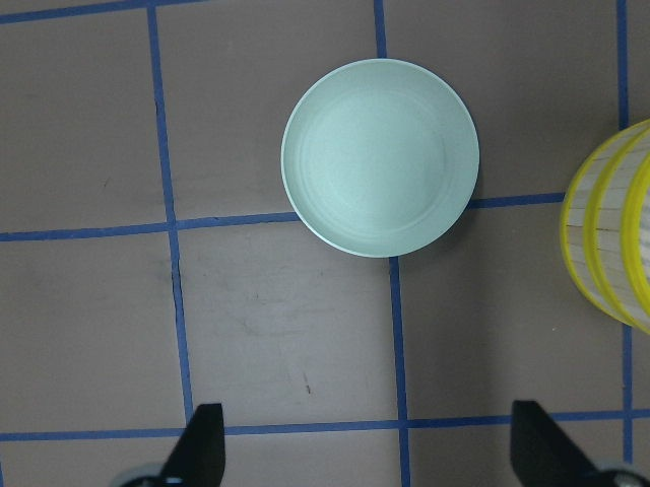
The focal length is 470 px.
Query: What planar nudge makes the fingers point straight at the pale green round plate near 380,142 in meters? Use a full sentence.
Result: In the plane normal to the approach direction, the tool must move to align with the pale green round plate near 380,142 by 0.040 m to the right and 0.127 m up.
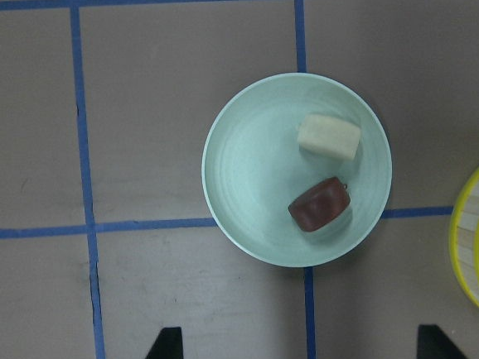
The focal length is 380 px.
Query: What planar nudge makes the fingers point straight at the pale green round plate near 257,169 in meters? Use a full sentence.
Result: In the plane normal to the approach direction, the tool must move to align with the pale green round plate near 257,169 by 0.026 m to the left and 0.059 m up.
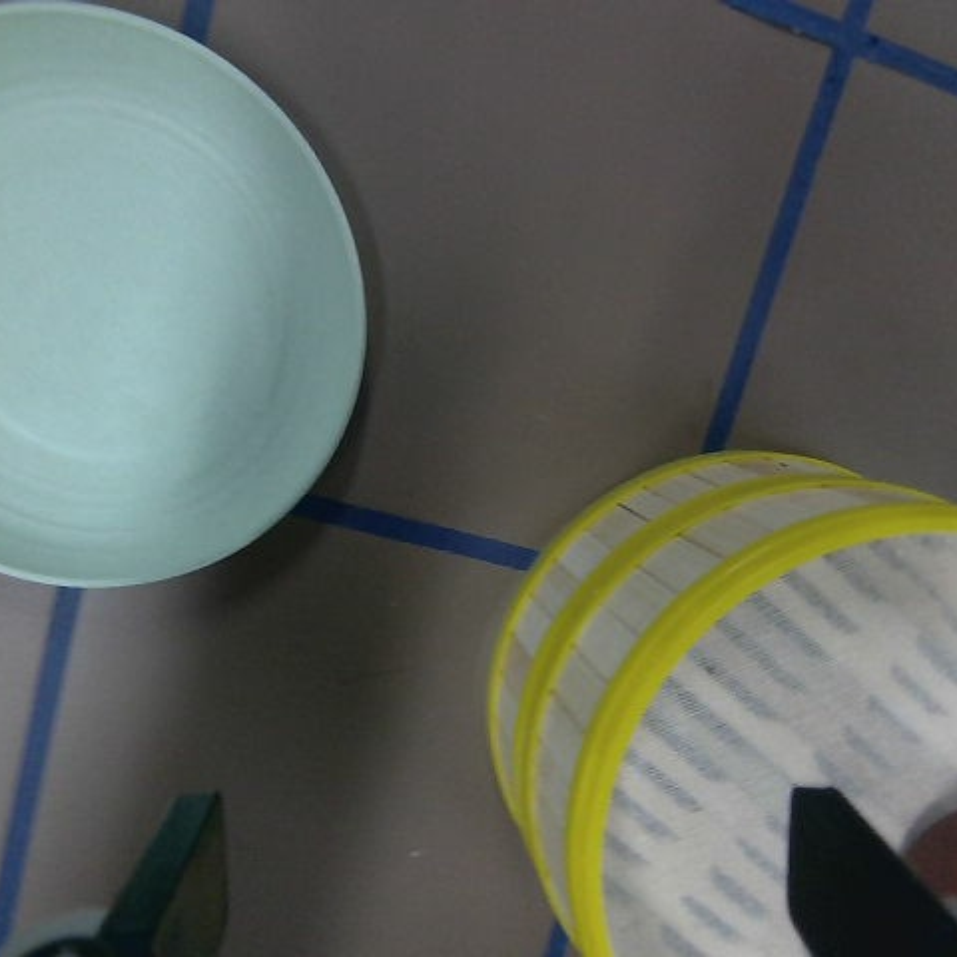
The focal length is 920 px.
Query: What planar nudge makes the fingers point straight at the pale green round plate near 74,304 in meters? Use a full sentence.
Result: In the plane normal to the approach direction, the tool must move to align with the pale green round plate near 74,304 by 0.147 m to the left and 0.103 m up.
